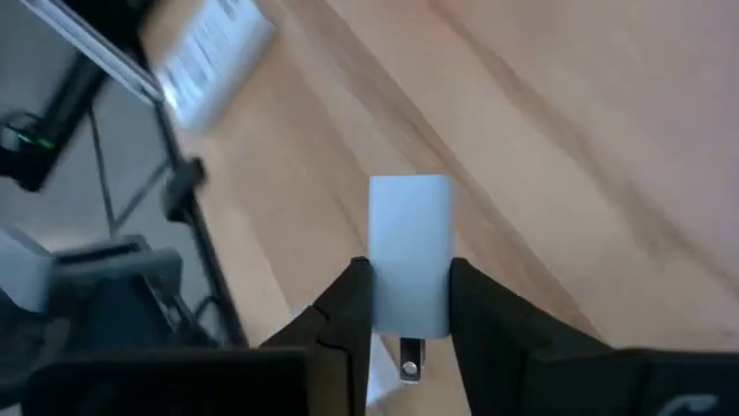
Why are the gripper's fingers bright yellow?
The gripper's fingers are black, not bright yellow.
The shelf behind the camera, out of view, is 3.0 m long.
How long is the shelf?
3.0 m
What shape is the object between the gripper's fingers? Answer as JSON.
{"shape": "rectangular"}
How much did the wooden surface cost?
I can't tell the price of the wooden surface from a photo.
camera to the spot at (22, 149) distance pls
It's about 46.9 cm away.
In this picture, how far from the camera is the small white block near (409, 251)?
Roughly 10.2 cm.
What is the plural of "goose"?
The plural of "goose" is "geese".
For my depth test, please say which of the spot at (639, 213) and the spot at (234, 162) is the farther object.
Farther: the spot at (234, 162)
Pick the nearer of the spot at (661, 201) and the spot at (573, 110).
The spot at (661, 201), I think.
